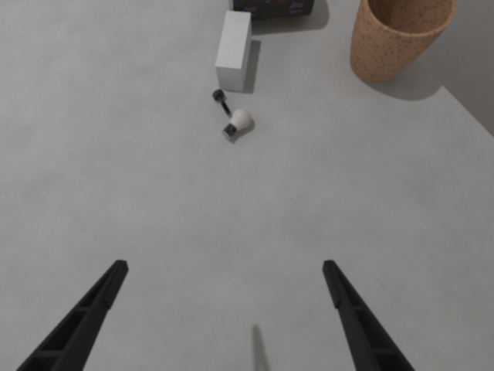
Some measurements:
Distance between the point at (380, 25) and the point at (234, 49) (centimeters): 15.3
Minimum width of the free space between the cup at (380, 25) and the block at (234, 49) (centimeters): 12.1
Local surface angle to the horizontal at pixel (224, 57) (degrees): 0
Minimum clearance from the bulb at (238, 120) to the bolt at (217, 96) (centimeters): 0.6
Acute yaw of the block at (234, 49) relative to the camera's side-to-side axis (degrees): 82
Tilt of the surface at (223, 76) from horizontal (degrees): 90
